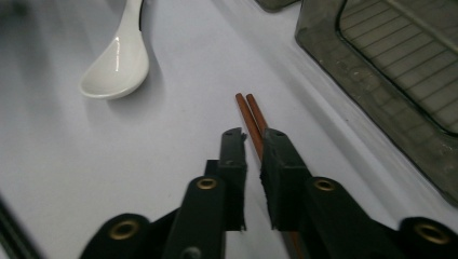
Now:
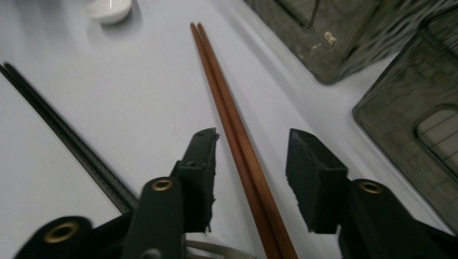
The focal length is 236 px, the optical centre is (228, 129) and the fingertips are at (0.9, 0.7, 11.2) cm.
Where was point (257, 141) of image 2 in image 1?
out of view
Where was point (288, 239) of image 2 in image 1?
out of view
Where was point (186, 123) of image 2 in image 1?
out of view
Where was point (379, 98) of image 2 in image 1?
out of view
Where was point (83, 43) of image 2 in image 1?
[80, 125]
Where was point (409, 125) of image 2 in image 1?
out of view
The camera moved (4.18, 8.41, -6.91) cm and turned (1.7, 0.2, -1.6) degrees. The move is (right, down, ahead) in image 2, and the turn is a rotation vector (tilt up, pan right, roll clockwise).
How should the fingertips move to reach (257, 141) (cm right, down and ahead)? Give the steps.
In image 1: out of view, so can't triangulate
Estimated depth ≈ 16.9 cm
Right of the camera = (x − centre x) × depth / focal length = (257 − 228) × 16.9 / 236 = 2.1 cm
Down from the camera = (y − centre y) × depth / focal length = (141 − 129) × 16.9 / 236 = 0.9 cm
From the fingertips = (right, down, depth) − fingertips = (2.1, 0.9, 16.9) − (0.9, 0.7, 11.2) = (1.2, 0.2, 5.7) cm
Would closing now pinch that exact spot? no
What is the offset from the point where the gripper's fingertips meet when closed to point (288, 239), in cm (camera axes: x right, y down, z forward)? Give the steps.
In image 1: out of view, so can't triangulate
Estimated depth ≈ 11.2 cm
Right of the camera = (x − centre x) × depth / focal length = (288 − 228) × 11.2 / 236 = 2.8 cm
Down from the camera = (y − centre y) × depth / focal length = (239 − 129) × 11.2 / 236 = 5.2 cm
From the fingertips = (right, down, depth) − fingertips = (2.8, 5.2, 11.2) − (0.9, 0.7, 11.2) = (1.9, 4.5, 0.0) cm
Would closing now pinch that exact spot? no
